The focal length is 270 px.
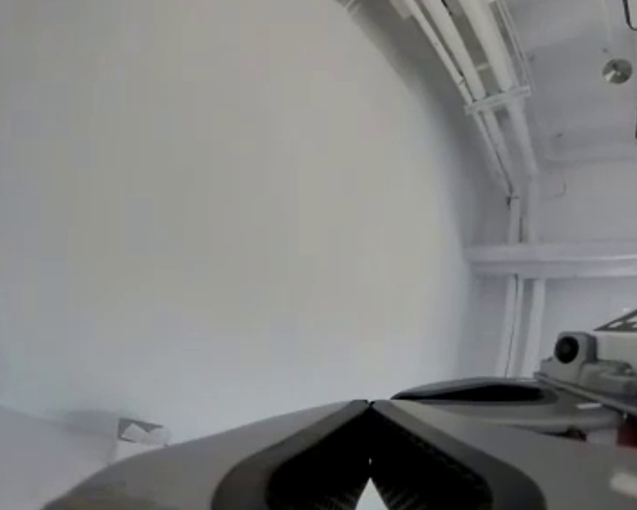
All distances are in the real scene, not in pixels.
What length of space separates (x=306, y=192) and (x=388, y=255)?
0.576 metres

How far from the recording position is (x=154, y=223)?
2.490 feet

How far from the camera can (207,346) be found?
0.841m

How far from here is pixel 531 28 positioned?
4.203ft

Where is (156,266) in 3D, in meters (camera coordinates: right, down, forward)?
(-0.475, 0.033, 0.761)

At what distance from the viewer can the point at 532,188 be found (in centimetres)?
188.6

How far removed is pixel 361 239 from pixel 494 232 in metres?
1.583

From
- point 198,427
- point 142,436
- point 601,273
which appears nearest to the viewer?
point 142,436

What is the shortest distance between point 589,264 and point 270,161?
2100 mm

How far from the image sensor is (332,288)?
3.811ft

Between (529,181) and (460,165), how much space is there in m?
0.688

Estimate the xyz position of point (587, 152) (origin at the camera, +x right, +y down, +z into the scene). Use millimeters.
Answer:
(2428, -976, 1708)

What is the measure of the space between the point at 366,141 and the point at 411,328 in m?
1.084

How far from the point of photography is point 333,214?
117.7 centimetres

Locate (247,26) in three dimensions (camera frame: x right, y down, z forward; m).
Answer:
(-0.311, -0.899, 0.900)

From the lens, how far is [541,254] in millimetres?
1535

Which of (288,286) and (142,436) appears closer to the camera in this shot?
(142,436)

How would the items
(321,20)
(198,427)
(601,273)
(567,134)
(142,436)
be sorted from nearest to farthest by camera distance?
1. (142,436)
2. (198,427)
3. (321,20)
4. (601,273)
5. (567,134)

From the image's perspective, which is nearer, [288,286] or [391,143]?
[288,286]

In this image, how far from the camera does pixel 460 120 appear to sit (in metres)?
1.989

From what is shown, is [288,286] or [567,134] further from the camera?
[567,134]

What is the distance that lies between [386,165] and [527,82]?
1.447m

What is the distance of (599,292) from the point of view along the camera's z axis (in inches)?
56.02
